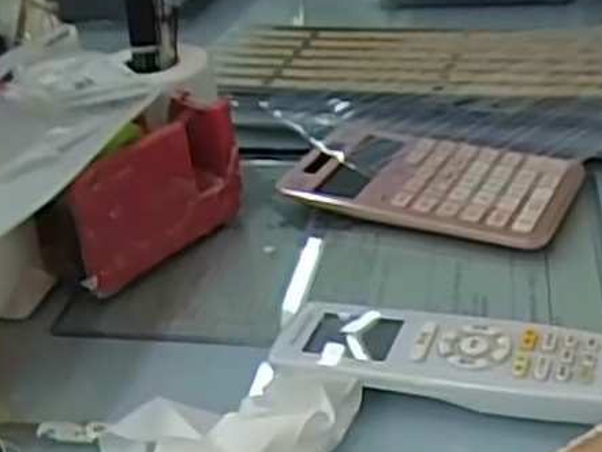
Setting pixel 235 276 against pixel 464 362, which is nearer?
pixel 464 362

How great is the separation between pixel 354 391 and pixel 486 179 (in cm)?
20.9

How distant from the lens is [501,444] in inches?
15.93

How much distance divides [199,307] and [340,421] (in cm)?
13.1

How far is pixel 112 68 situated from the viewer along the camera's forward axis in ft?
2.024

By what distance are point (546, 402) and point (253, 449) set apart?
0.128 metres

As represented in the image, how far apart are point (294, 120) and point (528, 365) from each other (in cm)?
34.3

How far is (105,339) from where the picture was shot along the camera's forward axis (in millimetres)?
498

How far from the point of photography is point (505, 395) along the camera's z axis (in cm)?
39.3

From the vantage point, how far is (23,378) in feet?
1.707

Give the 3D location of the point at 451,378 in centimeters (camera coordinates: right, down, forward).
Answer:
(6.7, 6.8, 40.3)

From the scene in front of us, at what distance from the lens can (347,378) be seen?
1.375 feet

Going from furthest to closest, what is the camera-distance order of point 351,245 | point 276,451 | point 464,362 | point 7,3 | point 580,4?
point 580,4
point 7,3
point 351,245
point 464,362
point 276,451

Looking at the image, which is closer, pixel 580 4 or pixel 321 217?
pixel 321 217

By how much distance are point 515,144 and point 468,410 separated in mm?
248

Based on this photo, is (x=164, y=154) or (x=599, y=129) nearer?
(x=164, y=154)

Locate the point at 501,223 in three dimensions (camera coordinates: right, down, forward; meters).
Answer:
(0.117, -0.002, 0.533)

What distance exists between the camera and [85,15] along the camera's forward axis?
1099 millimetres

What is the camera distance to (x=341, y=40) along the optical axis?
0.808 m

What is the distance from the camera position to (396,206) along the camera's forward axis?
0.556 m

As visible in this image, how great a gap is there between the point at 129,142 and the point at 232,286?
10.5 cm

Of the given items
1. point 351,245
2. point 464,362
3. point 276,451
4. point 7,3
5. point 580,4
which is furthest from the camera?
point 580,4

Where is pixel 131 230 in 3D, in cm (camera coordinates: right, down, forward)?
(-9.9, 0.2, 52.1)
